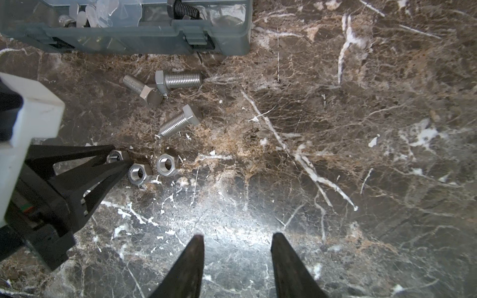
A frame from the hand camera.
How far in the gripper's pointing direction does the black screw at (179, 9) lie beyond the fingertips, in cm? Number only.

17.6

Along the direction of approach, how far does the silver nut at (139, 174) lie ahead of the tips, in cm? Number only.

11.6

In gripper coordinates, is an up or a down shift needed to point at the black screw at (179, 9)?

up

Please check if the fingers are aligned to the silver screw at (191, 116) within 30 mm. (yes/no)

No.

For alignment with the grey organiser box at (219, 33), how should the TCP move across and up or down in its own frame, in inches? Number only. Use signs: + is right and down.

-0.7, -4.2

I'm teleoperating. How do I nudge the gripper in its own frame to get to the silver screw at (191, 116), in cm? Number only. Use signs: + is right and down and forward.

-5.2, -3.5, 11.4

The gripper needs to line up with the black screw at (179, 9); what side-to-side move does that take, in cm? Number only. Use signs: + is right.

-6.9

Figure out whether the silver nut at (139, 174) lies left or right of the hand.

left

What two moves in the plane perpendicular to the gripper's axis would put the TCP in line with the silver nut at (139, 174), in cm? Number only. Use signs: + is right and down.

-12.8, 3.8

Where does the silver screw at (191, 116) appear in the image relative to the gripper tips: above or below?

Above.

